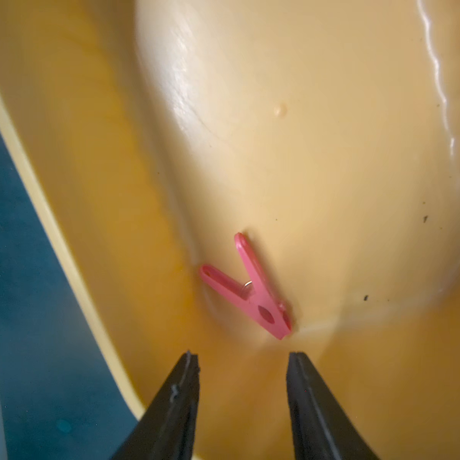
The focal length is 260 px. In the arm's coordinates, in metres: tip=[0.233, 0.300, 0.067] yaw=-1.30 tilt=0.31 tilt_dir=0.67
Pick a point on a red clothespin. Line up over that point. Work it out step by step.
Red clothespin: at (253, 296)
Spot straight below the gripper: (252, 309)
Error right in the image ≈ 0.000 m
Error up in the image ≈ 0.006 m
Image right, in the arm's axes = (cos(yaw), sin(yaw)) = (cos(-1.30), sin(-1.30)) = (0.267, -0.964)
Image up, in the arm's axes = (-sin(yaw), cos(yaw)) = (0.964, 0.267)
Move = error right × image right + error up × image up = 0.000 × (0.267, -0.964) + 0.006 × (0.964, 0.267) = (0.006, 0.002) m
New position = tip + move = (0.233, 0.300) + (0.006, 0.002) = (0.239, 0.302) m
Distance to move = √(0.006² + 0.002²) = 0.006 m
Already lined up (within 0.02 m)? 0.006 < 0.02, so yes
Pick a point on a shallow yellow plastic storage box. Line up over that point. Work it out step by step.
Shallow yellow plastic storage box: at (383, 135)
Spot straight below the gripper: (252, 309)
Error right in the image ≈ 0.060 m
Error up in the image ≈ 0.086 m
Image right, in the arm's axes = (cos(yaw), sin(yaw)) = (cos(-1.30), sin(-1.30)) = (0.267, -0.964)
Image up, in the arm's axes = (-sin(yaw), cos(yaw)) = (0.964, 0.267)
Move = error right × image right + error up × image up = 0.060 × (0.267, -0.964) + 0.086 × (0.964, 0.267) = (0.099, -0.035) m
New position = tip + move = (0.233, 0.300) + (0.099, -0.035) = (0.332, 0.265) m
Distance to move = √(0.099² + (-0.035)²) = 0.105 m
Already lined up (within 0.02 m)? 0.105 ≥ 0.02, so no
